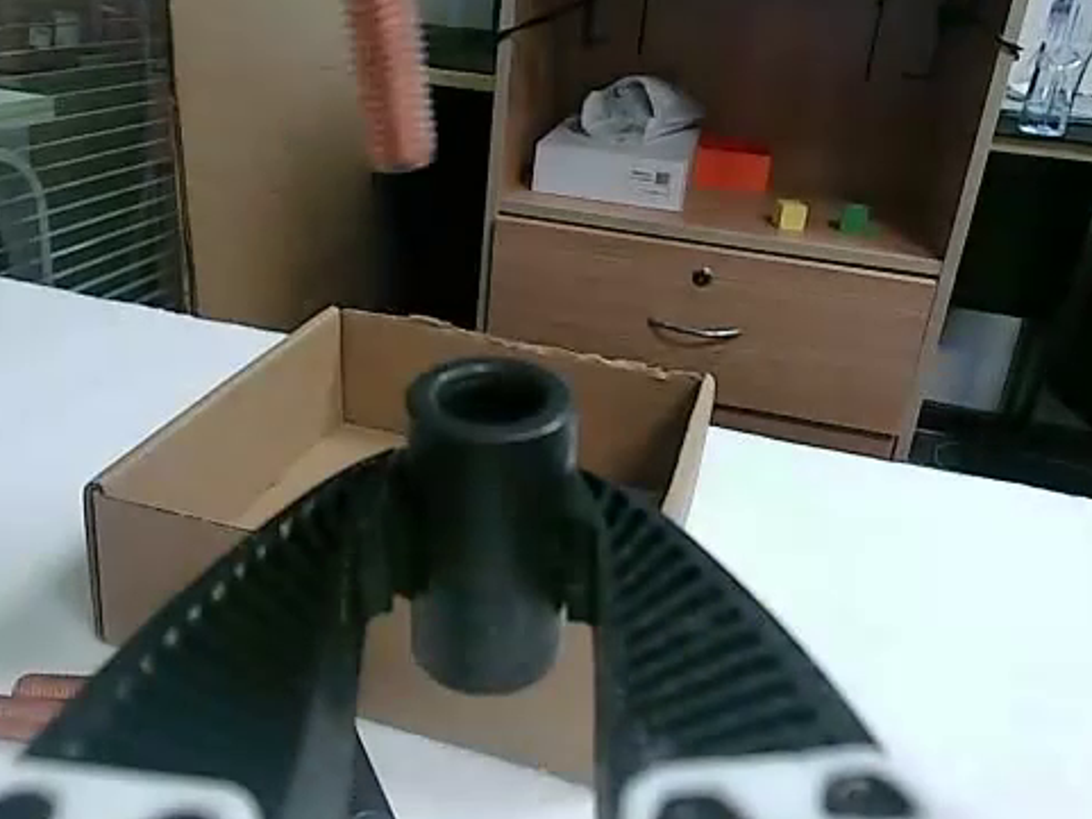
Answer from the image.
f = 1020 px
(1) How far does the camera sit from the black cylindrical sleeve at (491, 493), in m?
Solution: about 0.118m
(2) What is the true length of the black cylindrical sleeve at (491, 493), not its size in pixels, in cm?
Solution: about 4.3cm
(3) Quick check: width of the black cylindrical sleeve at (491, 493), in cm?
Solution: about 1.8cm
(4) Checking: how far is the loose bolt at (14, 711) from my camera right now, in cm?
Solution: about 25.8cm
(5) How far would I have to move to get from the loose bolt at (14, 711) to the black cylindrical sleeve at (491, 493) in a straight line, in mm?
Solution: about 201mm
